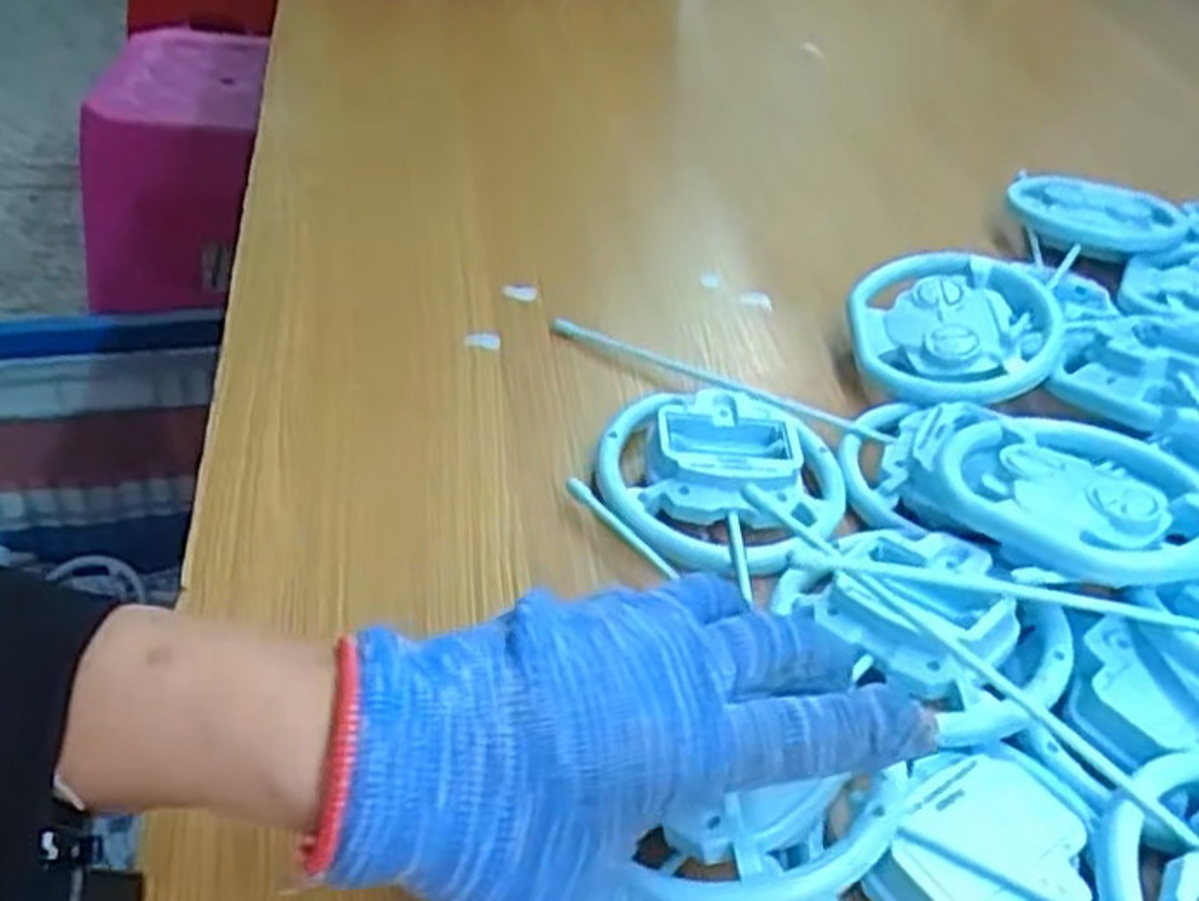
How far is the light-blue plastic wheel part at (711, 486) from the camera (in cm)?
47.0
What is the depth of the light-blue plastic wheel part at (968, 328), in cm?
57.4
